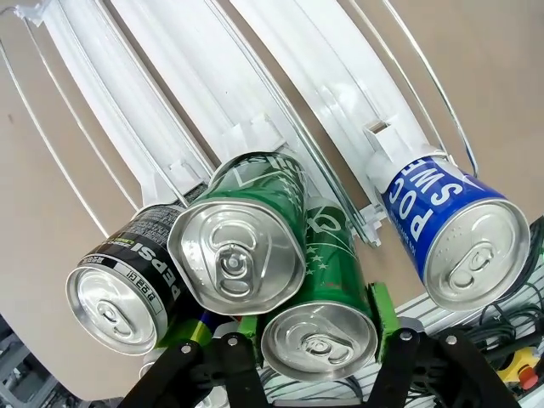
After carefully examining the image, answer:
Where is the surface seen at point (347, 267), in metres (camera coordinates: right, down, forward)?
(0.033, 0.026, 0.132)

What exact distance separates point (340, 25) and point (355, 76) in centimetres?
4.0

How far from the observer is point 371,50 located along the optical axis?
19.7 centimetres

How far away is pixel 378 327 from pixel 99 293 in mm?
124

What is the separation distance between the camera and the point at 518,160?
0.21 m

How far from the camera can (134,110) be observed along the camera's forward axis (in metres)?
0.23

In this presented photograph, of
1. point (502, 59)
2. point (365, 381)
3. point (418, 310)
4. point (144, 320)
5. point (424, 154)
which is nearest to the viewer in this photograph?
point (144, 320)

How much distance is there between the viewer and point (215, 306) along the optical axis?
0.12 meters

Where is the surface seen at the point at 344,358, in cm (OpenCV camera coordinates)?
(3.0, 6.3, 11.6)

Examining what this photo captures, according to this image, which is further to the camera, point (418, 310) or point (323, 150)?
point (418, 310)

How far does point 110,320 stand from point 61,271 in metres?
0.26

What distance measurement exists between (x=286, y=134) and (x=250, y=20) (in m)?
0.09

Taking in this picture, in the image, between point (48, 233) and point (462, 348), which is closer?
point (462, 348)

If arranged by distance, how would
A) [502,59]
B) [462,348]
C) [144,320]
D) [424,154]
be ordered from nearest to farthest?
1. [462,348]
2. [144,320]
3. [424,154]
4. [502,59]

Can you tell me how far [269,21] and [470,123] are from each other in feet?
0.59

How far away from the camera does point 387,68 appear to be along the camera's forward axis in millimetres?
206

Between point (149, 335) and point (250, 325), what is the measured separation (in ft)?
0.17

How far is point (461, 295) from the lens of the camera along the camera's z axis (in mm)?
107

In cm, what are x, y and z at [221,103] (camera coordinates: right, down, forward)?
(-3.8, -8.0, 22.4)

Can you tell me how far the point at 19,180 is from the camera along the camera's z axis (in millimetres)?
281

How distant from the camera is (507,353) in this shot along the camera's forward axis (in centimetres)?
40.1

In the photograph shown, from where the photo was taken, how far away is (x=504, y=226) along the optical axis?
0.315 feet
